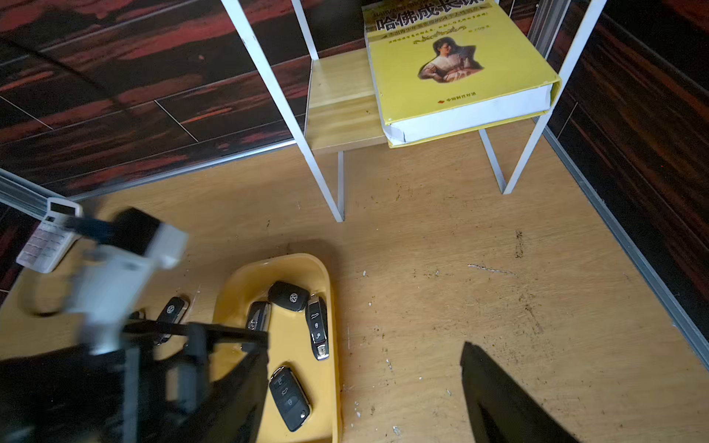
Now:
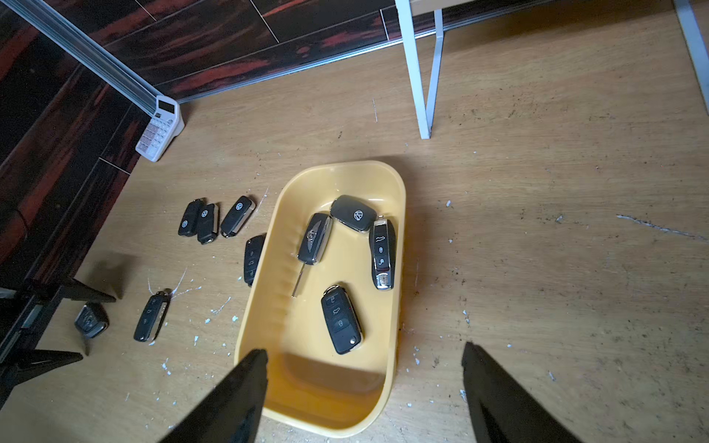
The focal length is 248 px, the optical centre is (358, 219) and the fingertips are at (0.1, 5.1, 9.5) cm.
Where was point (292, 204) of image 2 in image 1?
[230, 299]
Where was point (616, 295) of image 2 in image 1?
[475, 321]
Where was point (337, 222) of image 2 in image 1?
[275, 306]
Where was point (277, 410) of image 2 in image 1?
out of view
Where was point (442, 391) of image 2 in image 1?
[380, 433]
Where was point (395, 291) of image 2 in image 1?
[331, 358]
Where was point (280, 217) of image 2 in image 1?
[219, 314]
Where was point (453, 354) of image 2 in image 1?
[384, 398]
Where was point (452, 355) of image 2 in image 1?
[383, 399]
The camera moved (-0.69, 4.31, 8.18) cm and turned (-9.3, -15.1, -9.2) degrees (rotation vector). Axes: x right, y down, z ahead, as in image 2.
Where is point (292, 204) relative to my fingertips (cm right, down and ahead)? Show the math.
In image 1: (230, 299)
Lens distortion: small, but non-square pixels can throw off triangulation
Depth by eye: about 33.8 cm
Right of the camera: about -9.1 cm
Down from the camera: about -1.9 cm
From the fingertips = (right, down, depth) - fingertips = (-9.1, -1.9, 33.8) - (0.1, 5.1, 9.5) = (-9.2, -7.0, 24.3) cm
Would the fingertips close on that exact spot? no
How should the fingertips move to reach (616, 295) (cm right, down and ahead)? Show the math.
In image 1: (475, 321)
Lens distortion: small
Without the rotation = (475, 321) rotated by (9.3, 15.1, 9.2) degrees = (539, 313)
Disparity in x = 539 - 616 = -77 px
Pixels from centre = 539 - 358 = 181 px
Depth = (focal length * move right - pixels from centre * move ahead) / disparity = (248 * (-0.69) - 181 * 8.18) / (-77) = (-171.12 - 1480.58) / (-77) = -1651.7 / (-77) = 21.5 cm
Right of the camera: about 22.4 cm
Down from the camera: about 6.1 cm
From the fingertips = (right, down, depth) - fingertips = (22.4, 6.1, 21.5) - (0.1, 5.1, 9.5) = (22.3, 1.0, 12.0) cm
Would the fingertips close on that exact spot? no
